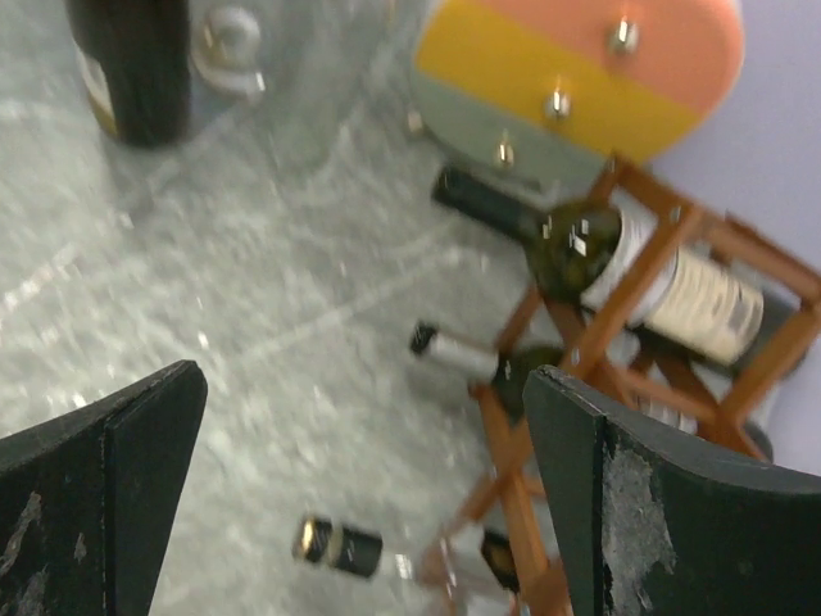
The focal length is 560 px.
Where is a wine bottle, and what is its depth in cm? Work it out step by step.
Position in the image: (132, 32)
Opposite edges: (81, 73), (190, 73)
Size in pixels = 190 - 81 = 109 px
Physical size: about 7.0 cm
Depth = focal length * physical size / size in pixels = 560 * 7.0 / 109 = 36.0 cm
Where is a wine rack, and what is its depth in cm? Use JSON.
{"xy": [690, 223], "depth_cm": 31.7}
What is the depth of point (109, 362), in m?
0.407
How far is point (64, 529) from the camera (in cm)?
8.7
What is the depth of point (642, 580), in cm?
8.3
